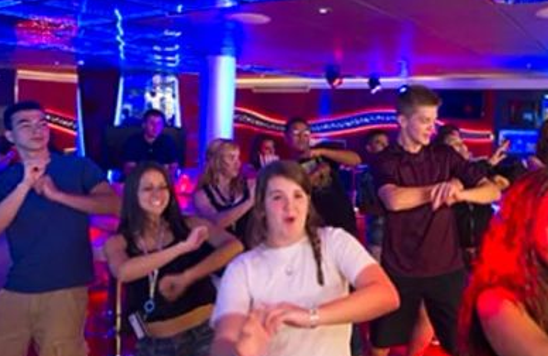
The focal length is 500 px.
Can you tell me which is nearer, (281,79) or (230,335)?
(230,335)

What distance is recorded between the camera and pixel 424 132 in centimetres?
255

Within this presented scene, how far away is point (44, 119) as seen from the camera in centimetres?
263

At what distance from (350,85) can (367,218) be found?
771 cm

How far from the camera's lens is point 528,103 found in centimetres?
905

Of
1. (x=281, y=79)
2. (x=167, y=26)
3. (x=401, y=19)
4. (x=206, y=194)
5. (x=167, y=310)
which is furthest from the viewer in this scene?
(x=281, y=79)

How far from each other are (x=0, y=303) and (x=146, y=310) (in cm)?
81

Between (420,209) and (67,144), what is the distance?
10299 millimetres

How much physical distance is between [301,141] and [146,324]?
72.8 inches

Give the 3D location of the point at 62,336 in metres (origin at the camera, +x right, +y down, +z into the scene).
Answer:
(-1.02, 0.77, 2.67)

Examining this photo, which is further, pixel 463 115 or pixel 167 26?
pixel 463 115

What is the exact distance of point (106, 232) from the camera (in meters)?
6.23

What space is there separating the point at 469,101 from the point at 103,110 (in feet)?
24.8

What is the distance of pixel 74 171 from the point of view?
107 inches

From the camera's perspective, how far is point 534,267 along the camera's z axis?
47.2 inches

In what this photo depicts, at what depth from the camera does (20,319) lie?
263 cm

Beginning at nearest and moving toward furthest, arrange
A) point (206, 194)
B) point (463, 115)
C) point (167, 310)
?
1. point (167, 310)
2. point (206, 194)
3. point (463, 115)

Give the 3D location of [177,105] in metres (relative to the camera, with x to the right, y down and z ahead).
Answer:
(-2.15, -1.68, 11.56)

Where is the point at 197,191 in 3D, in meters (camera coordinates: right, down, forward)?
(-0.49, 0.08, 3.40)

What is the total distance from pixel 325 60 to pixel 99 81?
5.50m

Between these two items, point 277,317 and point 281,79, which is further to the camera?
point 281,79

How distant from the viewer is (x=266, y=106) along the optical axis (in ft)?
42.7

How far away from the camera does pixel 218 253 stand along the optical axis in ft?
7.83
